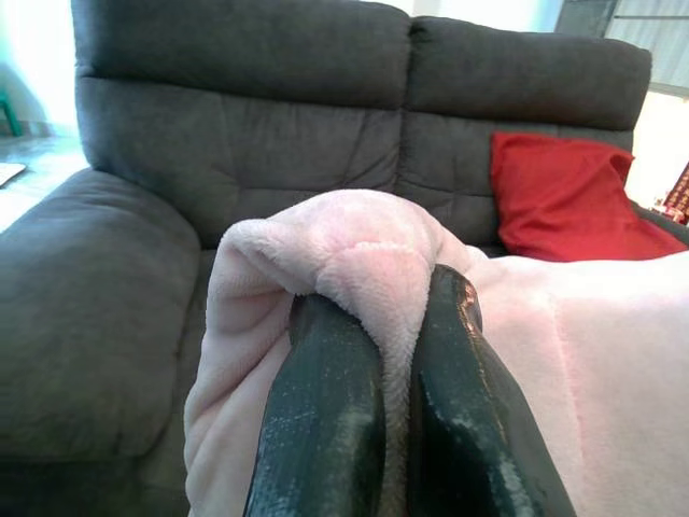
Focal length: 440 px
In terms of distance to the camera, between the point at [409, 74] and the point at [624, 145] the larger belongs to the point at [624, 145].
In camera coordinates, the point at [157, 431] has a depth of 51.2 cm.
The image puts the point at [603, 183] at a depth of 100.6 cm.
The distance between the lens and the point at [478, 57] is 96.9 cm.
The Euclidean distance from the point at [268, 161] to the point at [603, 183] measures 76.3 cm.
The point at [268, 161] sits 91.3 cm from the camera.
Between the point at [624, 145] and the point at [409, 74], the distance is 63.4 cm.
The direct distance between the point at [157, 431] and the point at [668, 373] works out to 54.3 cm.
